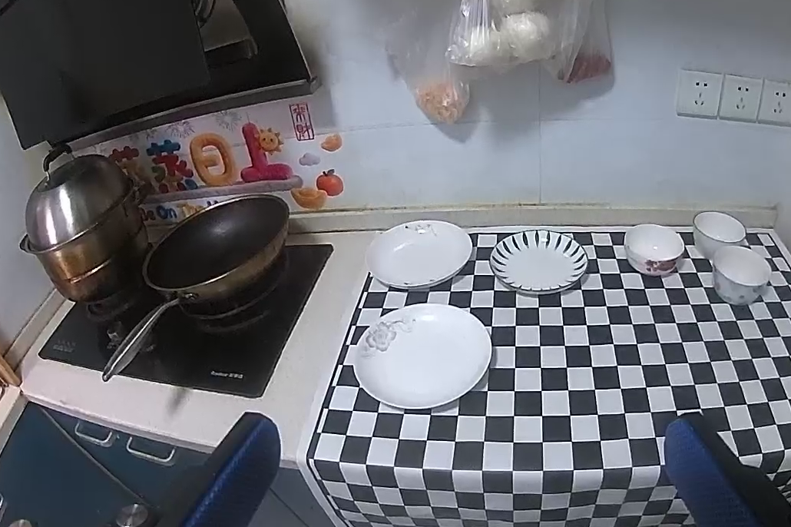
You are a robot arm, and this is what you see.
Measured in 3D, the distance from the black-and-white checkered cloth at [620, 371] to the plain white bowl at [718, 233] is 38 cm.
Measured in 3D, the distance from the grey flower motif at [381, 339] to the steel pot at [83, 233] is 69 cm.
The estimated width of the plain white plate is 21 cm.
Between the black-and-white checkered cloth and the plain white bowl, the nearer to the camera turns out to be the black-and-white checkered cloth.
